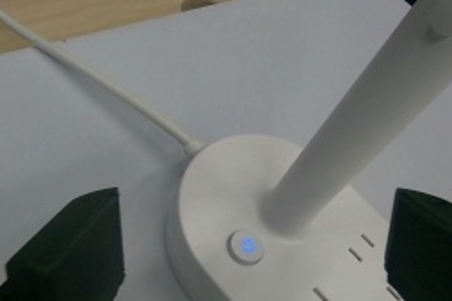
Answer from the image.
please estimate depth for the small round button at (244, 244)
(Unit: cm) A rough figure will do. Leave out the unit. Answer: 17
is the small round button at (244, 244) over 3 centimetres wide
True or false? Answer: False
